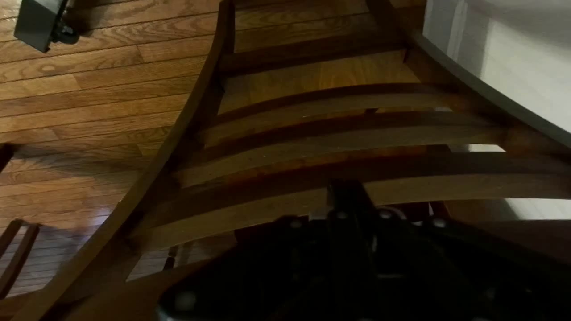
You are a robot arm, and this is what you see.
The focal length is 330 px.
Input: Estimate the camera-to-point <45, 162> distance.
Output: Around 126.2 cm.
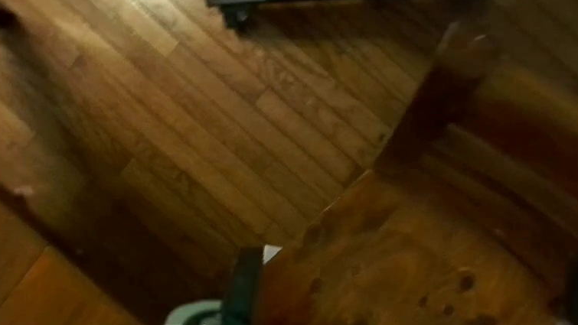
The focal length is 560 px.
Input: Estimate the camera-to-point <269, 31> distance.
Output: Around 137.7 cm.
